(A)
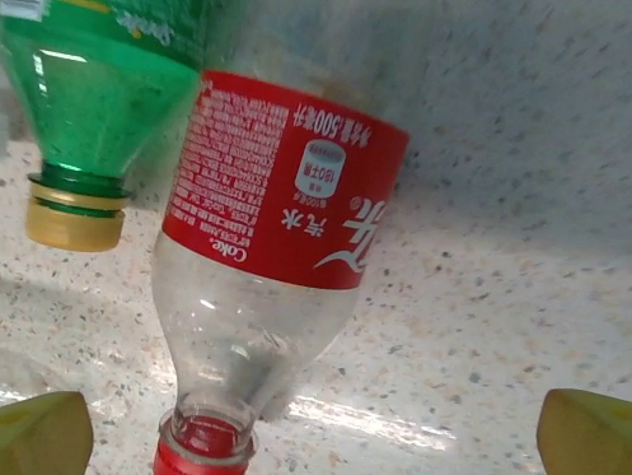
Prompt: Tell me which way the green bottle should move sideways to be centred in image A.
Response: right

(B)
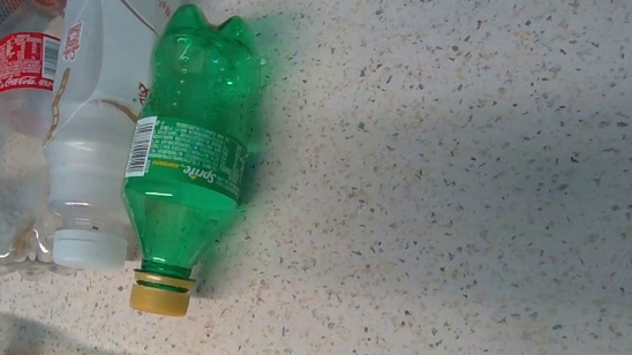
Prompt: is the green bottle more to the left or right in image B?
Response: left

